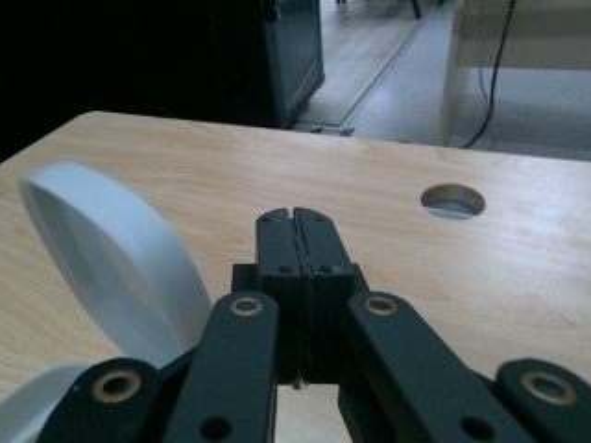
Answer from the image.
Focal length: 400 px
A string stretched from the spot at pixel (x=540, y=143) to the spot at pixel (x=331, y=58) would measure 4 ft.
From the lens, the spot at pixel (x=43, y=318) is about 1 ft away.
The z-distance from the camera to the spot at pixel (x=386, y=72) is 7 ft.
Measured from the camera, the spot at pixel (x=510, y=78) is 6 ft away.
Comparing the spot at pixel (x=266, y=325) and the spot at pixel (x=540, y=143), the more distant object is the spot at pixel (x=540, y=143).
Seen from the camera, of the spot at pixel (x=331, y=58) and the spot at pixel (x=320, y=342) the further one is the spot at pixel (x=331, y=58).
